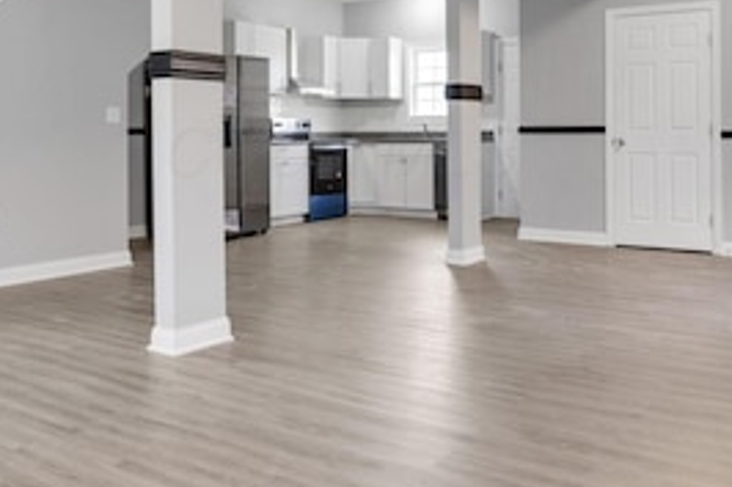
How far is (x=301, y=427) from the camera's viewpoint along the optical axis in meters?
3.07

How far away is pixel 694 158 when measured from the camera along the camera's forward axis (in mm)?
7124

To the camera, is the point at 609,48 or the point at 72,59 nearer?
the point at 72,59

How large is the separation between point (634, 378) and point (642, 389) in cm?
15

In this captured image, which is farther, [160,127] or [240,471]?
[160,127]

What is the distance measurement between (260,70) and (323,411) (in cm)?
578

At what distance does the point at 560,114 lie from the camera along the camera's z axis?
304 inches

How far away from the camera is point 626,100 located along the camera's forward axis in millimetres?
7383

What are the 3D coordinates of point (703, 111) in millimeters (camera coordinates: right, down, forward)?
(2710, -1083, 7061)

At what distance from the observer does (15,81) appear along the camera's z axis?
567 cm

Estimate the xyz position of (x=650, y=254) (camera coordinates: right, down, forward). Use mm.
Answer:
(2270, 64, 7123)

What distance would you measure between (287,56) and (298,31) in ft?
2.05

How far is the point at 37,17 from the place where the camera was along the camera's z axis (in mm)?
5749

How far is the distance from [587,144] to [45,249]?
4.52m

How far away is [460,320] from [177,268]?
1.56 m

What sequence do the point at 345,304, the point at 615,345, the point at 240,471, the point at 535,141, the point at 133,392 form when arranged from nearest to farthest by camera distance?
1. the point at 240,471
2. the point at 133,392
3. the point at 615,345
4. the point at 345,304
5. the point at 535,141

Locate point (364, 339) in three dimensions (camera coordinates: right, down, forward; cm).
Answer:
(-1, 45, 432)

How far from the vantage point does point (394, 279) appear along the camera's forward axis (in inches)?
238

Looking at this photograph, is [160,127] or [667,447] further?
[160,127]

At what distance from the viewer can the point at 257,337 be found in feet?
14.3

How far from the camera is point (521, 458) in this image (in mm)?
2802

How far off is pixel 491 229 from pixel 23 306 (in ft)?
16.6

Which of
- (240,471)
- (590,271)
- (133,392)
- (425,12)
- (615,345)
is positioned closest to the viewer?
(240,471)
